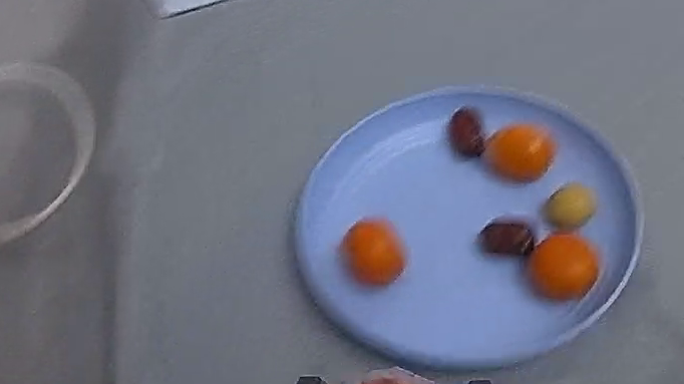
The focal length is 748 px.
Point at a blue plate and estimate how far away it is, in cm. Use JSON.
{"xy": [412, 330], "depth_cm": 40.1}
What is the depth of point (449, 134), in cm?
47.6
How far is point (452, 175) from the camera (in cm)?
46.0
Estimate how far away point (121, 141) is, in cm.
49.5
